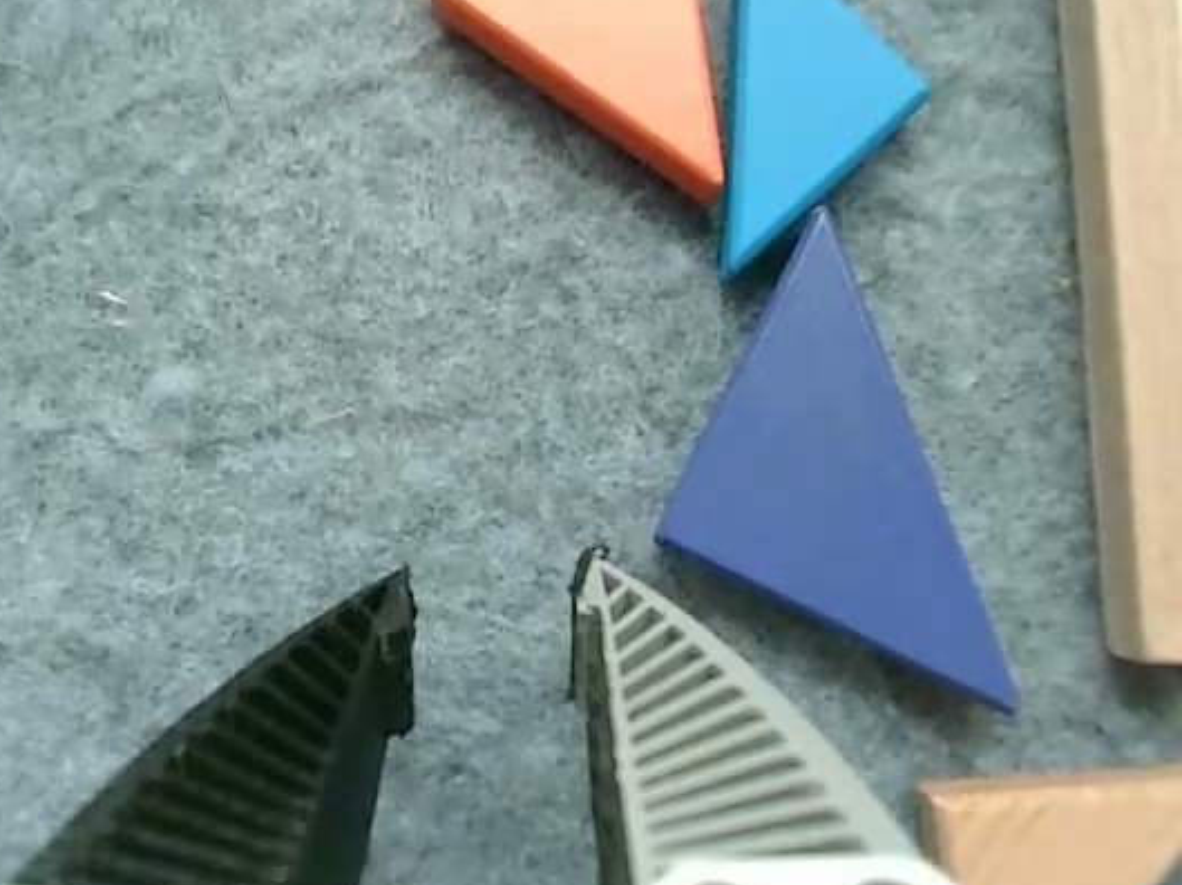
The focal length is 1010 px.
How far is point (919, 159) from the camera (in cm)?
13.6
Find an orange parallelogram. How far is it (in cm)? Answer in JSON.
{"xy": [584, 1], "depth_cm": 13.3}
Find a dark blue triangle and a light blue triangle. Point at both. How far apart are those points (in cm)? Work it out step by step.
Dark blue triangle: pixel (807, 497), depth: about 12.4 cm
Light blue triangle: pixel (821, 90), depth: about 12.9 cm
Offset across the image: about 5.1 cm
Depth offset = 12.9 - 12.4 = 0.5 cm
Straight-line distance = sqrt(offset across the image^2 + depth offset^2) = sqrt(5.1^2 + 0.5^2) = 5.1 cm
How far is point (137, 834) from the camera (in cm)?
8.6
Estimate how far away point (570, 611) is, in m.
0.132
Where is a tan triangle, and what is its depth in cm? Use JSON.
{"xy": [1055, 857], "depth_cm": 11.7}
